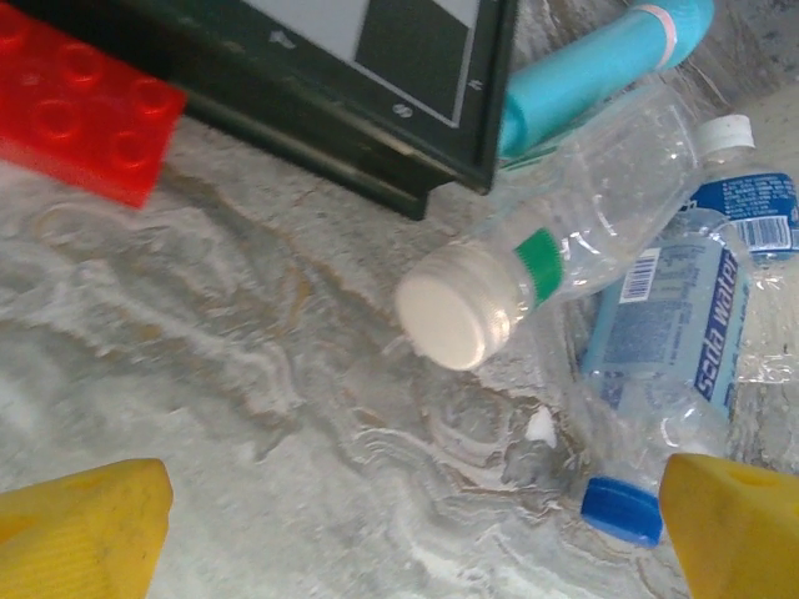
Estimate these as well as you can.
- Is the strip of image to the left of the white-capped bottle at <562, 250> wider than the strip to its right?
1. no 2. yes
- 2. yes
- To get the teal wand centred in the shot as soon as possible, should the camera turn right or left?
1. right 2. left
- 1. right
